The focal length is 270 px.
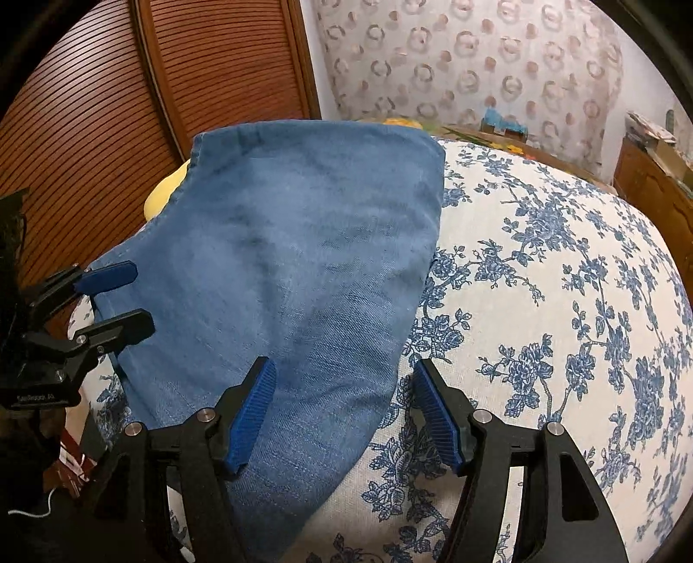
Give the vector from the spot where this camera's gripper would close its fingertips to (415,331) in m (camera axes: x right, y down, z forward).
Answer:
(0.035, -0.019, 0.003)

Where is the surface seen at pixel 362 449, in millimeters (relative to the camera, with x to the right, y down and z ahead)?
(8, 64, 100)

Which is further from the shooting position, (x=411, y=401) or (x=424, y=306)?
(x=424, y=306)

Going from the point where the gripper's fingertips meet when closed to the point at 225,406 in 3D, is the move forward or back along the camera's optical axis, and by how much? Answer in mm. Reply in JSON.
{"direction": "back", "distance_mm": 48}

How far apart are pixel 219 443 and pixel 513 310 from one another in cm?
14.9

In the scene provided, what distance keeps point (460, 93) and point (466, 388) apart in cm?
197.4

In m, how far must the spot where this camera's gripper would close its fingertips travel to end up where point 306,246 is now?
0.080

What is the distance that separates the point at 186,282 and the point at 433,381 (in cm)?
16.5

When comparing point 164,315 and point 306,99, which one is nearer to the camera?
point 164,315

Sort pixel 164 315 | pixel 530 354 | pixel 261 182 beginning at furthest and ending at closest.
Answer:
pixel 261 182, pixel 164 315, pixel 530 354

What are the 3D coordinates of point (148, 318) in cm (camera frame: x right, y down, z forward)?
(-12.0, 1.4, 13.5)

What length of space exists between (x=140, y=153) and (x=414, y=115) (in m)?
1.764

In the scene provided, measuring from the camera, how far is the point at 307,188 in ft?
0.641

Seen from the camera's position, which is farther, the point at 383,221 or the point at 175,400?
the point at 383,221

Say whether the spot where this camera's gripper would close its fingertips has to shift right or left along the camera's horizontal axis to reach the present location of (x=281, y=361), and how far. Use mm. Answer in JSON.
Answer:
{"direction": "left", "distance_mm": 31}

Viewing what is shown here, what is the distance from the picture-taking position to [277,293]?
148 mm

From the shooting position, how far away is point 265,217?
0.609ft

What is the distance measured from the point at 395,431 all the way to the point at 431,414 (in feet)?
0.074

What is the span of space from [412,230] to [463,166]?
0.137 m

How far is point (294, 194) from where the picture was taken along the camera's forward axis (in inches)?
7.63

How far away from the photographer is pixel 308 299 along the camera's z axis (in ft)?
0.467

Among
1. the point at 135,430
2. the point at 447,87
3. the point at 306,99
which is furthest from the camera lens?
the point at 447,87

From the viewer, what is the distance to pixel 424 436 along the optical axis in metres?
0.101

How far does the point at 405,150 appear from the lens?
7.70 inches

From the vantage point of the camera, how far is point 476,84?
119.5 centimetres

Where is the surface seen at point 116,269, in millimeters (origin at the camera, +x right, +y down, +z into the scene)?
(-184, -22, 160)

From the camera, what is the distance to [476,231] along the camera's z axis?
17.0 cm
